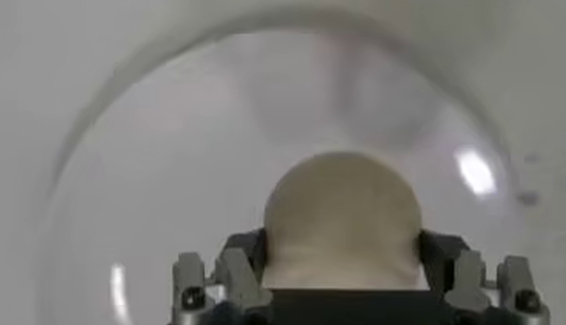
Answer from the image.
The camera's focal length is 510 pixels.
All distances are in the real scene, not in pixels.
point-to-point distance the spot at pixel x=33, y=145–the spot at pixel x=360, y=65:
242 millimeters
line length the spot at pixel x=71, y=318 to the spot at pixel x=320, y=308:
271 millimeters
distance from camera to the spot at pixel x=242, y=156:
368 millimeters
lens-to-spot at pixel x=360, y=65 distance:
383 millimeters
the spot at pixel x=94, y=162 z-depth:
356 millimeters
